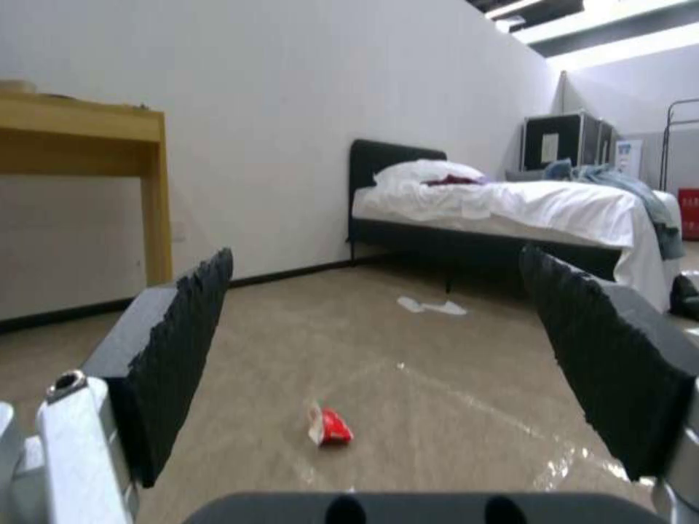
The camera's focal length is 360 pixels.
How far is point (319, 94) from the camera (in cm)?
275.9
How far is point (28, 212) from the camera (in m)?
1.727
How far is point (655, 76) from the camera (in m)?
4.878
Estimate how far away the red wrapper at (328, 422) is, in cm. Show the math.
Actual size ≈ 9.6 cm
Edges: (327, 408), (331, 441)
Apparent size = √((331 - 327)² + (441 - 408)²) = 33 px
Depth = focal length · actual size / apparent size = 360 · 9.6 / 33 = 104.7 cm
